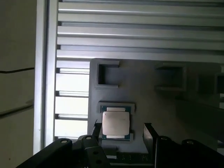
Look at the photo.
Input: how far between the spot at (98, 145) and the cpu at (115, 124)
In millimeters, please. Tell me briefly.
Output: About 114 mm, straight-line.
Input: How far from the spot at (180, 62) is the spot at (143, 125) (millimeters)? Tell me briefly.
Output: They're about 121 mm apart.
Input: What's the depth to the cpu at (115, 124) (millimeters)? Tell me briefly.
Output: Approximately 214 mm.
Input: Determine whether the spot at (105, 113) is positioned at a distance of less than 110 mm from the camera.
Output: No.
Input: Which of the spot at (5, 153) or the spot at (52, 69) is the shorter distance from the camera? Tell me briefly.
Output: It's the spot at (52, 69).
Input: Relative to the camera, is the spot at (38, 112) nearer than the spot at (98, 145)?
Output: No.
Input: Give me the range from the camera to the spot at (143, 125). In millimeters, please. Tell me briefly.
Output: I'd estimate 229 mm.
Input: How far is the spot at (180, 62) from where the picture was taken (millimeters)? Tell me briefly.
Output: About 228 mm.
